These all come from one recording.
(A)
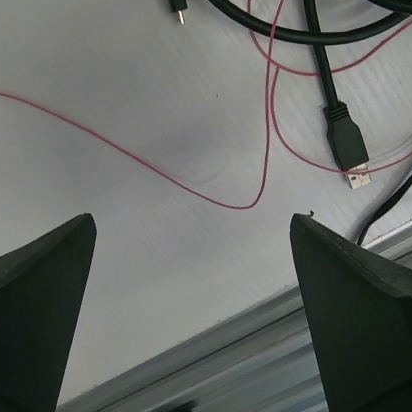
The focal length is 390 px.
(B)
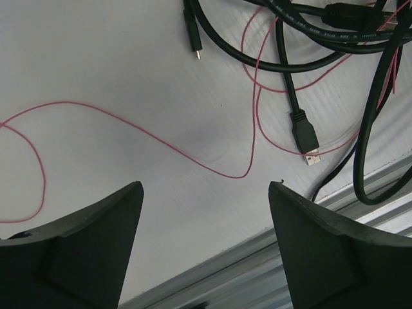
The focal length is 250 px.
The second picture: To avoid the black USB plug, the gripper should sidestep left.
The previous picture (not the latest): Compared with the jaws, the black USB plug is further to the right in the image.
